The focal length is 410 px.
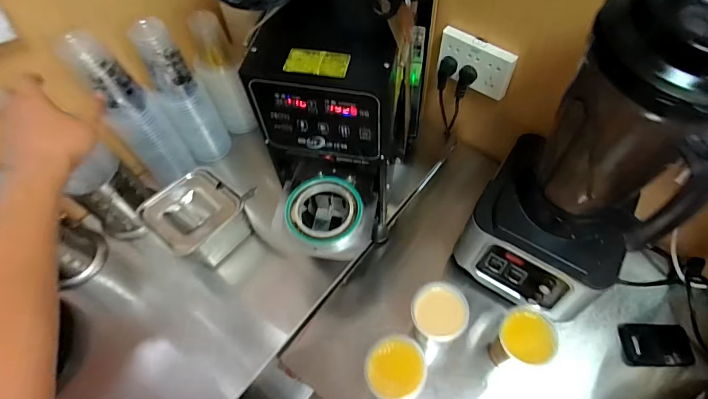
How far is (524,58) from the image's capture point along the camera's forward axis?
67.8cm

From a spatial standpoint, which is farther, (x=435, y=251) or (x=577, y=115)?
(x=435, y=251)

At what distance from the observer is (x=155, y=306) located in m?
0.98

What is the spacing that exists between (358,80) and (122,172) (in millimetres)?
477

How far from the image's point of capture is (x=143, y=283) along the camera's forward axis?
96.4 cm

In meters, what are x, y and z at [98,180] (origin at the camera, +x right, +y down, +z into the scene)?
(-0.418, -0.032, 0.714)

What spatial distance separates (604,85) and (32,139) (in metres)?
0.57

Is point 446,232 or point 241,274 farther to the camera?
point 446,232

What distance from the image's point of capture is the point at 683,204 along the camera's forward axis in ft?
1.29

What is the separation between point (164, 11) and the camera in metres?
0.74

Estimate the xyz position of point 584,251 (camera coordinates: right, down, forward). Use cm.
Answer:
(34.1, 7.6, 57.3)

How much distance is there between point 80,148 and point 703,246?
104.3 centimetres

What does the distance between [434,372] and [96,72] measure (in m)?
0.71

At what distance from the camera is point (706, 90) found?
0.36 meters

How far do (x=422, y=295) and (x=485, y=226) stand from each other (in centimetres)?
14.5

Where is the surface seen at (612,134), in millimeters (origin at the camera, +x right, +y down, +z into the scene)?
(291, -73, 430)

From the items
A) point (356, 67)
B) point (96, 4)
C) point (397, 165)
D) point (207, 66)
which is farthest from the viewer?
point (397, 165)

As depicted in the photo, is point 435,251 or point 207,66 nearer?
point 207,66

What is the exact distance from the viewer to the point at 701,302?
29.50 inches

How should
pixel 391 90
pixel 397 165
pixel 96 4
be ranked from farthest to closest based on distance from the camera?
pixel 397 165 → pixel 96 4 → pixel 391 90

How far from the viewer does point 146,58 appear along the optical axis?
0.69m

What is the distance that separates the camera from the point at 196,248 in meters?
0.70

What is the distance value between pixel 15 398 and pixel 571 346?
749mm
